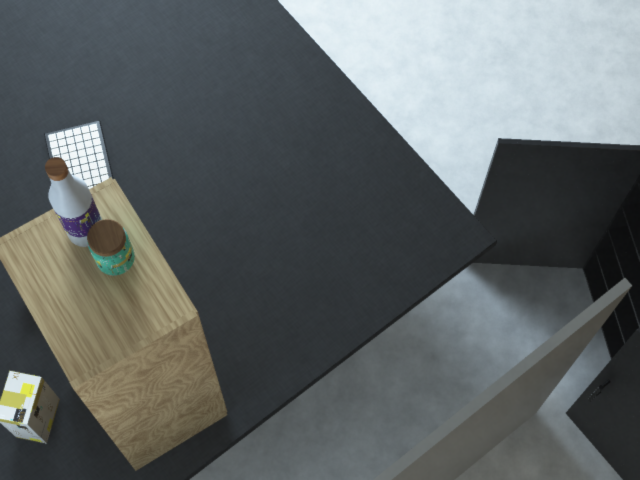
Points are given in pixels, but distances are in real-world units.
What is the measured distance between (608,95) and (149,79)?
4.838 feet

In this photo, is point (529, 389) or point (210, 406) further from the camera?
point (529, 389)

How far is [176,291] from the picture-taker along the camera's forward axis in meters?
1.794

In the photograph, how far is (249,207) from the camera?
2.564 metres

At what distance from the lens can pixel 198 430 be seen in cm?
235.7

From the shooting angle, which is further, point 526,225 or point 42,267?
point 526,225

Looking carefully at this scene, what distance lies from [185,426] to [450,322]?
1102mm

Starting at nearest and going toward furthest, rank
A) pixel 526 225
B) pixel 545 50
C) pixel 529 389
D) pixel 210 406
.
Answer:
pixel 210 406 < pixel 529 389 < pixel 526 225 < pixel 545 50

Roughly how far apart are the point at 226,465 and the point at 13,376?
917 mm

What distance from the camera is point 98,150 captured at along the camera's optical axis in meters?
2.597

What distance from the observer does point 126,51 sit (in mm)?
2714

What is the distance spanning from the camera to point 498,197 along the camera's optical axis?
281.7cm

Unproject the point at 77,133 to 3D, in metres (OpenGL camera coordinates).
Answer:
(-0.553, 0.243, -2.613)

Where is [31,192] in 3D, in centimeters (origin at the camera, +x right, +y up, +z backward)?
(-64.8, 10.7, -257.5)

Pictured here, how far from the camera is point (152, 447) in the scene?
7.432 ft

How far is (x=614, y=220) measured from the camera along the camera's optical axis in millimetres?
2898

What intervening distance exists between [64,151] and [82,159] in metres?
0.047
